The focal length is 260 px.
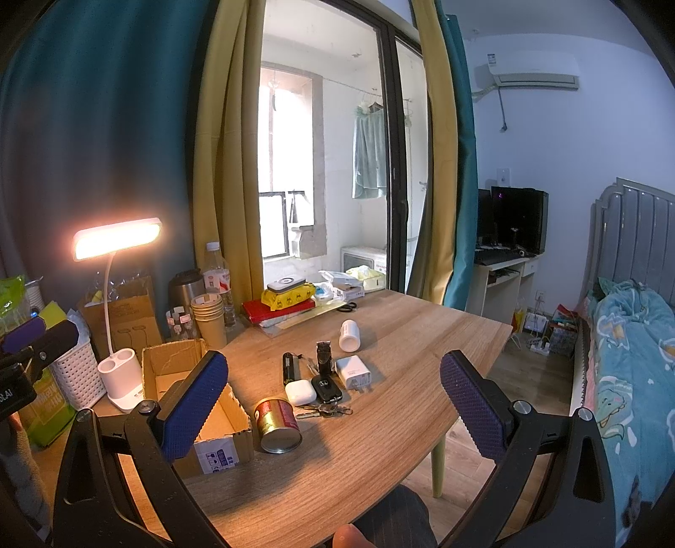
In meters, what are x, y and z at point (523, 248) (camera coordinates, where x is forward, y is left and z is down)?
(1.427, -1.290, -0.187)

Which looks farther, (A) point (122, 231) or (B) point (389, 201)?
(B) point (389, 201)

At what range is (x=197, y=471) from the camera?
21.6cm

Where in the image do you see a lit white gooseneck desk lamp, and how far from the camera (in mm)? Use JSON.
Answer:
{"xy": [117, 238], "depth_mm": 258}

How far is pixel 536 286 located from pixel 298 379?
2.086 metres

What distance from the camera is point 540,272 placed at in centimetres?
159.9

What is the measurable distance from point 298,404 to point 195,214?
46.9 cm

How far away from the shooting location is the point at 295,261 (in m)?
2.465

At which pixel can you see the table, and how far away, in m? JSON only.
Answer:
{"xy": [380, 422], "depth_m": 0.335}

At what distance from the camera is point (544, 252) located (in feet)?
5.073

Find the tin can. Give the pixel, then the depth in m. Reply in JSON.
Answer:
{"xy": [277, 426], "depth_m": 0.274}

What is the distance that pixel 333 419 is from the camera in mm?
347

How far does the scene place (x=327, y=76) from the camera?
50.82 inches

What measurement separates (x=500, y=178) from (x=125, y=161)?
2237 millimetres

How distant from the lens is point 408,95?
144.5cm

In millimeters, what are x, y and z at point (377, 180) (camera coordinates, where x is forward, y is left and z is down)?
(1885, -333, -730)

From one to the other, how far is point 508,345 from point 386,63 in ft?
6.796

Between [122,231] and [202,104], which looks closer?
[122,231]

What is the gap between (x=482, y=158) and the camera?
5.761 ft

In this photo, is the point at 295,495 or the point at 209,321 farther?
the point at 209,321
